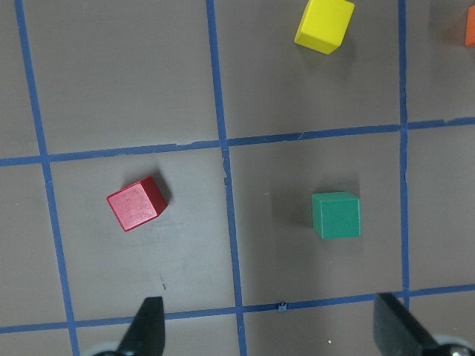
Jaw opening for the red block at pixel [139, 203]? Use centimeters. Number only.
6.3
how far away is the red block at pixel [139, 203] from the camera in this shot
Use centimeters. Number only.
42.2
